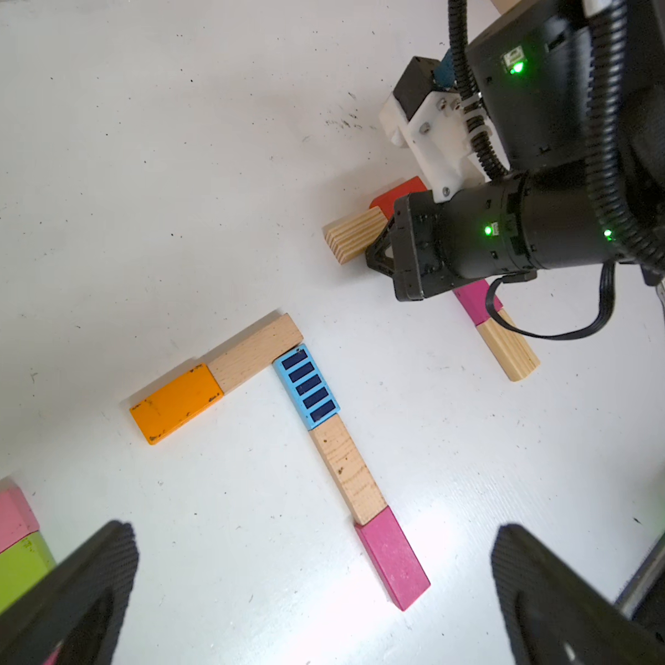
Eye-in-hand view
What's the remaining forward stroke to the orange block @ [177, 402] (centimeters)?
15 cm
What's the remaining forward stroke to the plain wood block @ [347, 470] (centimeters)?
14 cm
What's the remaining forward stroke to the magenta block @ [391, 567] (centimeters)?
10 cm
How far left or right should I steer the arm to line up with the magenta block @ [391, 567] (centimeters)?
Right: 5 cm
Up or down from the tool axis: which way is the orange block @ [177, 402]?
Down
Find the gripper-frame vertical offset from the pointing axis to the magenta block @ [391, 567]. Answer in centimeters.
Down: 17 cm
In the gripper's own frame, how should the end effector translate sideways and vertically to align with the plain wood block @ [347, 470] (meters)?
Right: 0.02 m and down: 0.12 m
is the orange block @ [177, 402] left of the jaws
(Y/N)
Y
